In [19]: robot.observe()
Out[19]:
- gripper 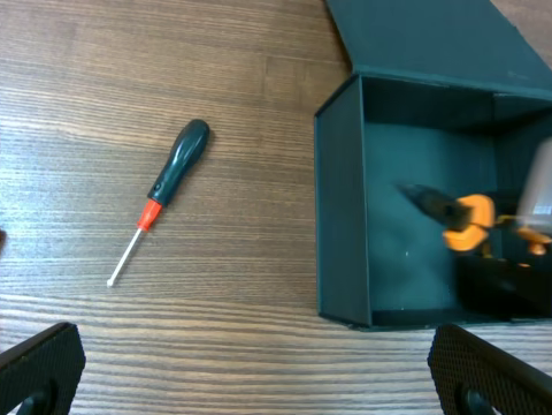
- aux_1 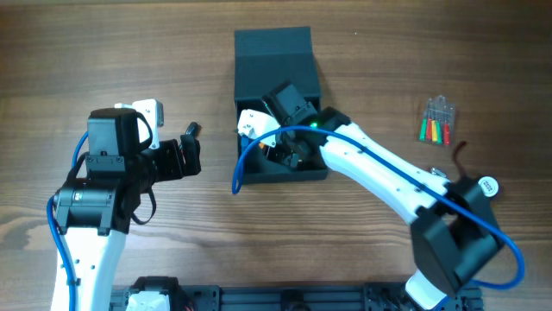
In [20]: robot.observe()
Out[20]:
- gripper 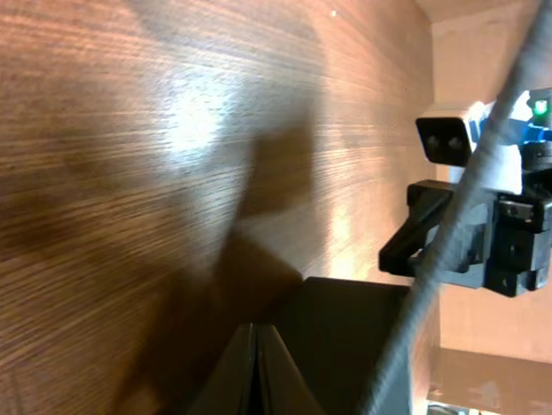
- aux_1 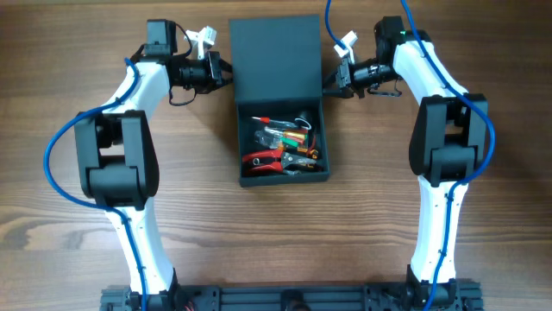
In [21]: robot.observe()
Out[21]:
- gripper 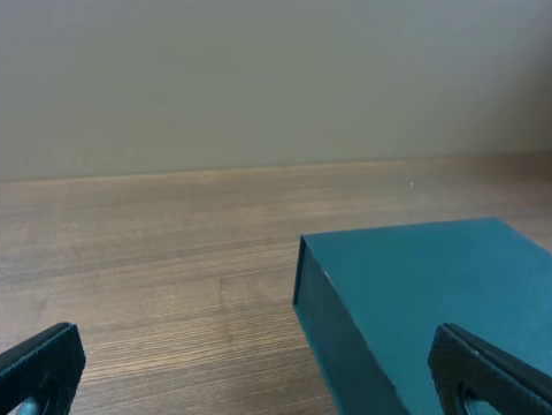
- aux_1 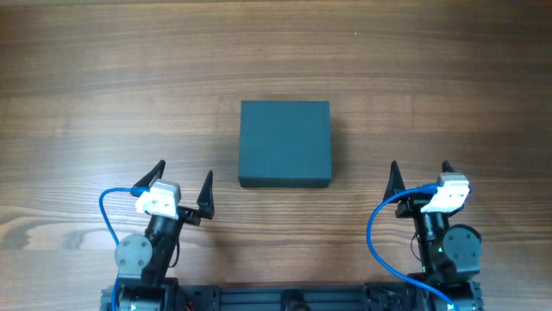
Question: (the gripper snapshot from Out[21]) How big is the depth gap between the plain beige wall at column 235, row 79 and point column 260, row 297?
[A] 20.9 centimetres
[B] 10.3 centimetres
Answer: A

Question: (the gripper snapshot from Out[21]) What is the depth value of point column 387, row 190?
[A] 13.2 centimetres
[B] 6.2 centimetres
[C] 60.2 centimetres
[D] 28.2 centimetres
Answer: C

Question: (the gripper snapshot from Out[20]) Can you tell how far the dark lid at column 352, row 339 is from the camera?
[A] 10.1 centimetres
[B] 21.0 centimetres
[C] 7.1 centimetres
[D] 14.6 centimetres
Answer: B

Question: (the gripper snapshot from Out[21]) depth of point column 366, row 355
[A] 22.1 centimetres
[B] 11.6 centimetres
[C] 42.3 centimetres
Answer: A

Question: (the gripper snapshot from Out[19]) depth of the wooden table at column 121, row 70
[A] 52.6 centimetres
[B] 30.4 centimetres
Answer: B

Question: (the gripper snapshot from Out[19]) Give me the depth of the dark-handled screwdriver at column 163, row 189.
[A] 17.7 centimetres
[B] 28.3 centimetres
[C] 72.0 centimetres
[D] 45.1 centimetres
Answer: B

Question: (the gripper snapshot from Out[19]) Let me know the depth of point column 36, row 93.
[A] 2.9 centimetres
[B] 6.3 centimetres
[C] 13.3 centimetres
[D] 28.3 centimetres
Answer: D

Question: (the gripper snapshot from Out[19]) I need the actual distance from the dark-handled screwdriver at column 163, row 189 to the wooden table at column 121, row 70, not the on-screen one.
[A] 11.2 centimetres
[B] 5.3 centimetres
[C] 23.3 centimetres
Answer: A

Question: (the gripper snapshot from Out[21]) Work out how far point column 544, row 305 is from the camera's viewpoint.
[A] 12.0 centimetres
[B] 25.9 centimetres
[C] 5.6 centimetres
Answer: B

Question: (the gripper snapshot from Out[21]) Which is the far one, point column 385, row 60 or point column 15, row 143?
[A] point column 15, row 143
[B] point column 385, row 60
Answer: B

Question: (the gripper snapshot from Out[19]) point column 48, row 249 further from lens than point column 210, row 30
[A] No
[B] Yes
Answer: A

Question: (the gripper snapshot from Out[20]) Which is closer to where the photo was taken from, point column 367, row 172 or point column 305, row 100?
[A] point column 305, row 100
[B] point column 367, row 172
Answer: A

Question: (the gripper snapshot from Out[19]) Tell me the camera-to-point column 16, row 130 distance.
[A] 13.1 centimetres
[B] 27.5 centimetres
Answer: B

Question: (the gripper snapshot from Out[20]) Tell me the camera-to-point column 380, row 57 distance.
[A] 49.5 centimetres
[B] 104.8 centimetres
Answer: A

